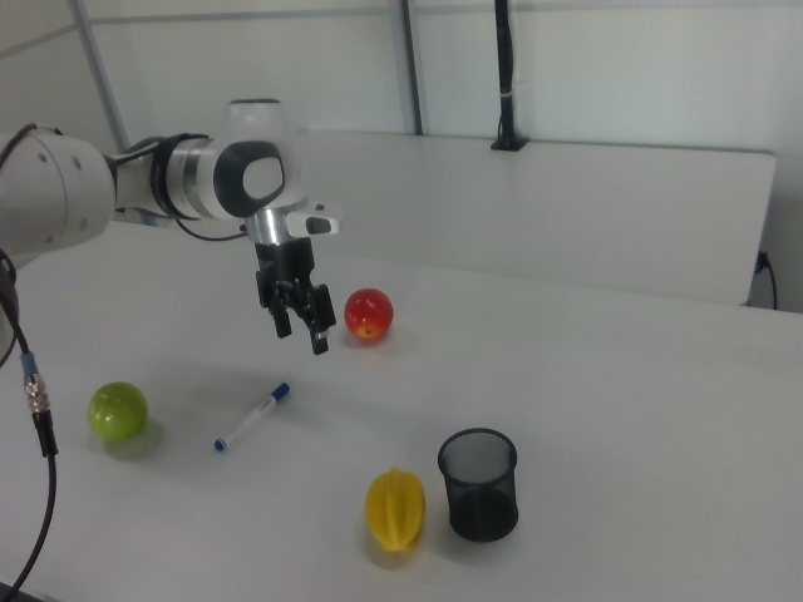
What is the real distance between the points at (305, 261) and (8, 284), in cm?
46.6
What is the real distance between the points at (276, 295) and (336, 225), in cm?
14.6
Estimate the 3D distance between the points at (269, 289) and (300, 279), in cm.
10.3
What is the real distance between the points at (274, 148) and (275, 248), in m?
0.138
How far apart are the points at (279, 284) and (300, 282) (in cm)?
5.0
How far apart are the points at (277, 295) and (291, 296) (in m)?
0.034
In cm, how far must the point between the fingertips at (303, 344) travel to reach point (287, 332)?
4.4
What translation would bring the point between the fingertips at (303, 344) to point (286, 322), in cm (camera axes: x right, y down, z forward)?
-2.7, -3.0, 2.7
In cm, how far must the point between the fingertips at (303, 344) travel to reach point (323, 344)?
5.8
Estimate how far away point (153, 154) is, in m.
0.909
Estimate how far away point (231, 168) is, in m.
0.868
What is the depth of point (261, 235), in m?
0.985
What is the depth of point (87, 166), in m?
0.690
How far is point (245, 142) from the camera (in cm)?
89.4
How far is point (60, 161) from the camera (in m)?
0.669
